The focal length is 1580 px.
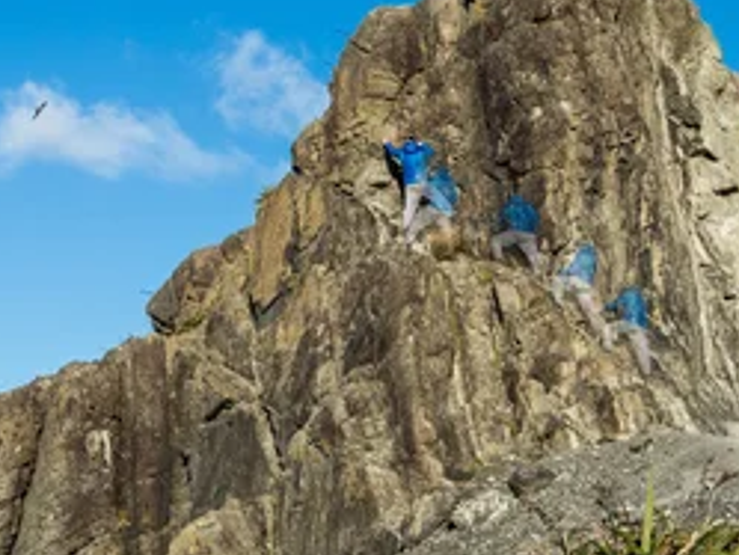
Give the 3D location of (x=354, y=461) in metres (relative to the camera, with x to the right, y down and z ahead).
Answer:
(-0.28, 3.41, 29.17)

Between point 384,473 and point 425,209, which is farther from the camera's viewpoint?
point 425,209

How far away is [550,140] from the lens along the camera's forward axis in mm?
37003

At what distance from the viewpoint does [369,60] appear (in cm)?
3918

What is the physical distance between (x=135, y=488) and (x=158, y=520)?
911 millimetres

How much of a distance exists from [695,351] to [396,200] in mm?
8379

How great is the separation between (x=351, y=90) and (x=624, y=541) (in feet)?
69.9

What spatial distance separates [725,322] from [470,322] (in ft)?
56.1

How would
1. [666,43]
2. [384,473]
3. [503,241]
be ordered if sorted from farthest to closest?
[666,43], [503,241], [384,473]

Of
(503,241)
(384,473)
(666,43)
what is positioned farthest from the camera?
(666,43)

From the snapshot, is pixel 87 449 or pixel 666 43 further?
pixel 666 43

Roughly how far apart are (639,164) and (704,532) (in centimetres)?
1925

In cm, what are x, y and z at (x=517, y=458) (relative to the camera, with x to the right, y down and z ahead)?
(275, 335, 2916)

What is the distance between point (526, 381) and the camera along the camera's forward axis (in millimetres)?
30992

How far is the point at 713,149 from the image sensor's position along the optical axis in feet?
168

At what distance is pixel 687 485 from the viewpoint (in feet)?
83.9

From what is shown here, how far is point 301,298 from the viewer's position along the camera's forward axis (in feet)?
110

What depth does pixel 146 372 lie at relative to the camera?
33798 mm

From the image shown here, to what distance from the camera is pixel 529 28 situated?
1527 inches

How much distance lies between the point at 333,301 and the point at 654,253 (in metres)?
8.83

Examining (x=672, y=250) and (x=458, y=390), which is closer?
(x=458, y=390)

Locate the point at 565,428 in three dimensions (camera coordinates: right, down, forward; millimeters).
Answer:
(3732, 2884, 30034)

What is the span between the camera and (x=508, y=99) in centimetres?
3781
